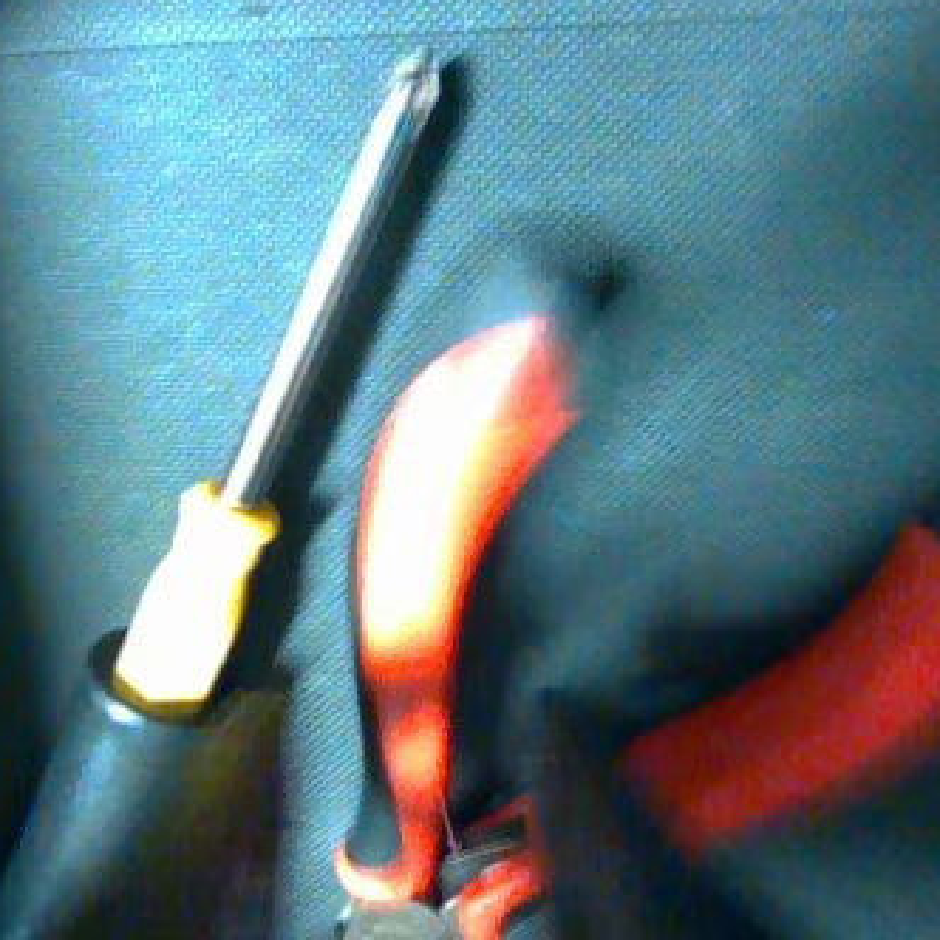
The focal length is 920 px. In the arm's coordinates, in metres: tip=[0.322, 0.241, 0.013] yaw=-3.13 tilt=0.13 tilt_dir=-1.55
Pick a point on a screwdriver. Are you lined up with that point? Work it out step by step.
Screwdriver: pixel (284, 372)
Going straight down, the gripper lands at: (409, 708)
Offset right in the image ≈ -0.014 m
Offset up in the image ≈ 0.037 m
Image right, in the arm's axes = (cos(yaw), sin(yaw)) = (cos(-3.13), sin(-3.13)) = (-1.000, -0.012)
Image up, in the arm's axes = (-sin(yaw), cos(yaw)) = (0.012, -1.000)
Move = offset right × image right + offset up × image up = -0.014 × (-1.000, -0.012) + 0.037 × (0.012, -1.000) = (0.014, -0.037) m
New position = tip + move = (0.322, 0.241) + (0.014, -0.037) = (0.336, 0.204) m
Distance to move = √(0.014² + (-0.037)²) = 0.040 m
Lined up (within 0.02 m)? 0.040 ≥ 0.02, so no
